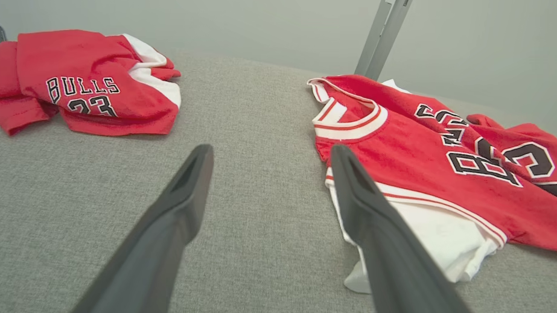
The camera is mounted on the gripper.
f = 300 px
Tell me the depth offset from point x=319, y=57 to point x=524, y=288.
-55.3 centimetres
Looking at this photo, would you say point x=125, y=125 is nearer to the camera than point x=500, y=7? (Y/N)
Y
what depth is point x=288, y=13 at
72.0 centimetres
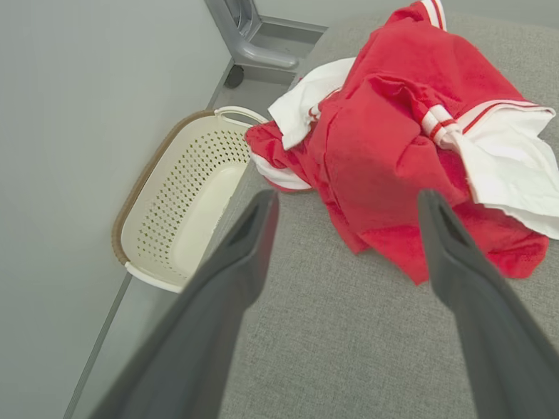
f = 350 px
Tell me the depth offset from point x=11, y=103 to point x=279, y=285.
-12.0 centimetres
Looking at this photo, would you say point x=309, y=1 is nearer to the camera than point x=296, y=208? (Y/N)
N
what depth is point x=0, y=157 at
42.2 centimetres
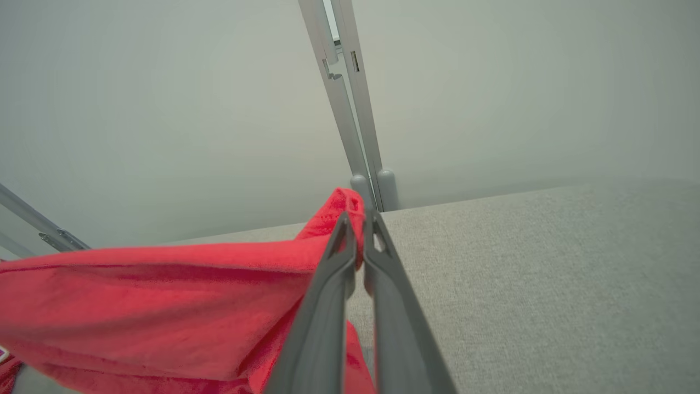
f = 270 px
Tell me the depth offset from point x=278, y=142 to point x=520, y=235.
-29.1 centimetres
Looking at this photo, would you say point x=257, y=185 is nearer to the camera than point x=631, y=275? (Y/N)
N
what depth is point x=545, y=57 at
45.5 centimetres
